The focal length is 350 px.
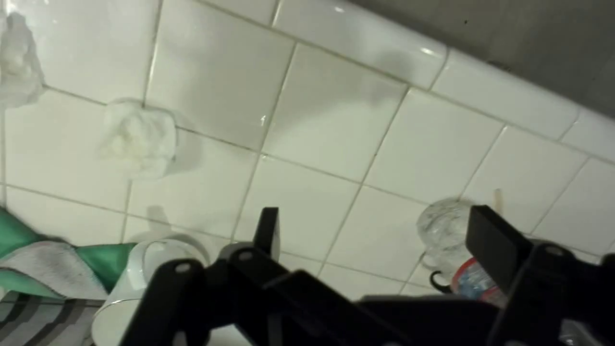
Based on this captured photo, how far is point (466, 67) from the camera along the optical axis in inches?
12.67

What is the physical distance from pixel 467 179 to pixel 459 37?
0.852 meters

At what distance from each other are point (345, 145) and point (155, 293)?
274 millimetres

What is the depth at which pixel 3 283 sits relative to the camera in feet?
1.181

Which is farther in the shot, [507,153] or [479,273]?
[507,153]

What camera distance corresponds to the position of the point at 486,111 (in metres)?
0.343

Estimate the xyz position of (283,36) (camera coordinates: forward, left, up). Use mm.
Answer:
(300, 23, 118)

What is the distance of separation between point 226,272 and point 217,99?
0.239m

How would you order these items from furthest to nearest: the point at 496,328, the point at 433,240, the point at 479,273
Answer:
the point at 433,240 > the point at 479,273 > the point at 496,328

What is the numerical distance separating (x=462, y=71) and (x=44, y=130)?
1.271 feet

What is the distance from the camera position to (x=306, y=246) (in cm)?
40.7

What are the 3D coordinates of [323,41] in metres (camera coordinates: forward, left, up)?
(0.304, -0.012, 0.116)

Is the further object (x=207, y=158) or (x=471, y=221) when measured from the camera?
(x=207, y=158)

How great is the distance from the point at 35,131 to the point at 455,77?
0.389 m

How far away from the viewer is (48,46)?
29.2 cm

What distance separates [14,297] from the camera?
0.370 m

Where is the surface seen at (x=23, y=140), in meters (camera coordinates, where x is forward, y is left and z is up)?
(0.326, 0.265, 0.032)

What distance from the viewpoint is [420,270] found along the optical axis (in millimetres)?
438

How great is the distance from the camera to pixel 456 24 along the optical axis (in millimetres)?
1049

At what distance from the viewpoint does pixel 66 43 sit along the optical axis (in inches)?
11.49

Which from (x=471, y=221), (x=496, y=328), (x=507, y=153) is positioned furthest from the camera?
(x=507, y=153)

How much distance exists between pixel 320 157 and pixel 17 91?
0.274 meters

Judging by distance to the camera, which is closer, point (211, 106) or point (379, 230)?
point (211, 106)
